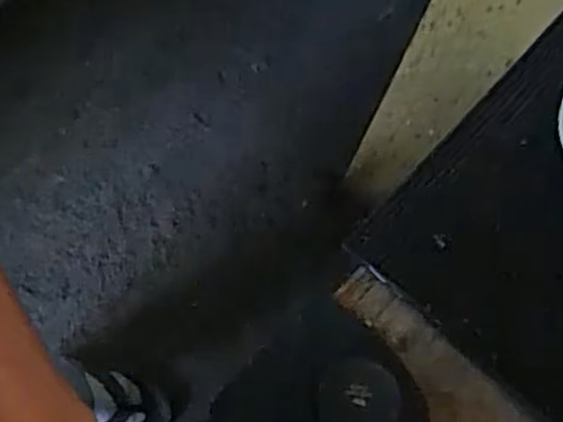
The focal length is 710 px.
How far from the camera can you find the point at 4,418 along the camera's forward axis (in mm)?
364

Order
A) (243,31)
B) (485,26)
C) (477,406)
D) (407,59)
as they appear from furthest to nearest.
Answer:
(243,31) → (407,59) → (485,26) → (477,406)

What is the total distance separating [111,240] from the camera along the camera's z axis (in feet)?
4.67

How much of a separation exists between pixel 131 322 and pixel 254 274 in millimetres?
264

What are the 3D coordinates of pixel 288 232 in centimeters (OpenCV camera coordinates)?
(1.0, 4.4, 143.7)

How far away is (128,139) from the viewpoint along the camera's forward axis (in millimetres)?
1502

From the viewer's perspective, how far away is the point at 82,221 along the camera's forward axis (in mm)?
1430

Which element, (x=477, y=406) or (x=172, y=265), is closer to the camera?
(x=477, y=406)

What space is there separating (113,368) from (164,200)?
1.191ft

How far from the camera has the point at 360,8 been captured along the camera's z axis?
162.8cm

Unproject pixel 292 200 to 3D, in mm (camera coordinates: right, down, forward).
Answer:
(17, -18, 1456)

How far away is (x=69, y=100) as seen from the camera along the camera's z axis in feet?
4.94

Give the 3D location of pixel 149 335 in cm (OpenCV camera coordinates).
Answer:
(-26.1, 24.5, 136.1)

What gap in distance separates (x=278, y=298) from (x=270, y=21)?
636mm

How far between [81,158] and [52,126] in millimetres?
96

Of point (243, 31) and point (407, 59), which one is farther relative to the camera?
point (243, 31)

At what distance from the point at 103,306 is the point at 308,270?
412 millimetres

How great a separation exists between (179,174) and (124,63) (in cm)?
28.3

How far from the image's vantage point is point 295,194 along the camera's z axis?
1.46 m

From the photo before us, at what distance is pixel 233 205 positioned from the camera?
1468mm

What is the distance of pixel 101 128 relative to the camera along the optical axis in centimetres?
150.3

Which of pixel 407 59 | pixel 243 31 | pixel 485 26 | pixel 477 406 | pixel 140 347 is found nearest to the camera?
pixel 477 406
